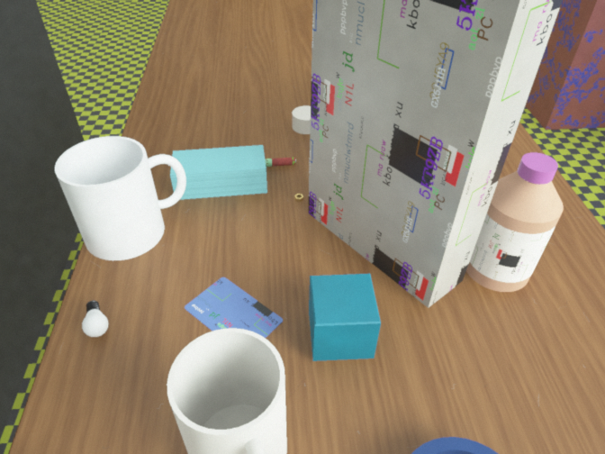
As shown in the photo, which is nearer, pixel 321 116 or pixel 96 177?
pixel 321 116

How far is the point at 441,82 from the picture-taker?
353mm

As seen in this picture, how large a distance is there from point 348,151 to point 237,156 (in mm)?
186

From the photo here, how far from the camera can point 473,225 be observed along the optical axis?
43.9 centimetres

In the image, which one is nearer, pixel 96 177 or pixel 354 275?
pixel 354 275

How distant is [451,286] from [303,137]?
32.5 centimetres

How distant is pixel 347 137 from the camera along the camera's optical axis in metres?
0.46

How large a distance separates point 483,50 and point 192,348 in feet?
0.90

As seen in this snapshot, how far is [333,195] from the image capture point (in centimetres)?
52.5

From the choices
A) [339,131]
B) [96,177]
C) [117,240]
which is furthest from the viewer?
[96,177]

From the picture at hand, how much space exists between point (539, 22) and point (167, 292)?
1.297 feet

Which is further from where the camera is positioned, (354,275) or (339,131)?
(339,131)

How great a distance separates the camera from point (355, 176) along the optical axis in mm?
481

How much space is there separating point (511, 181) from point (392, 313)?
166mm

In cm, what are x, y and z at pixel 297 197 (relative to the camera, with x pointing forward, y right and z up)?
(60.0, -0.6, 3.6)

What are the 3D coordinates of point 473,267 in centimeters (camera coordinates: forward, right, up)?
(50.5, 17.7, -4.2)

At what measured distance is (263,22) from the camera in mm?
1042

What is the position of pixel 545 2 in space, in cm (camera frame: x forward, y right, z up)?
(30.6, 15.2, 14.1)

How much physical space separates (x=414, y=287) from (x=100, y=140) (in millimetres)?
366

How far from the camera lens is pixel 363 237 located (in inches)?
20.33

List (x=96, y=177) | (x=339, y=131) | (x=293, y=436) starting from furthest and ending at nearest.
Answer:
(x=96, y=177), (x=339, y=131), (x=293, y=436)

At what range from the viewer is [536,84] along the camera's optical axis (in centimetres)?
192.2

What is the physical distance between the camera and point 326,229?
0.57 m
